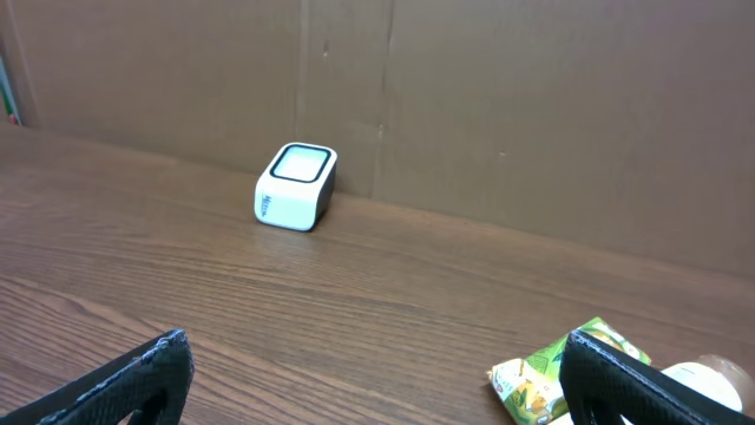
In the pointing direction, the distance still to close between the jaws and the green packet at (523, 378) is 135 millimetres.
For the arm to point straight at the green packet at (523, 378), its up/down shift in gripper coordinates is 160 millimetres down.
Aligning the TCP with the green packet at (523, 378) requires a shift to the right.
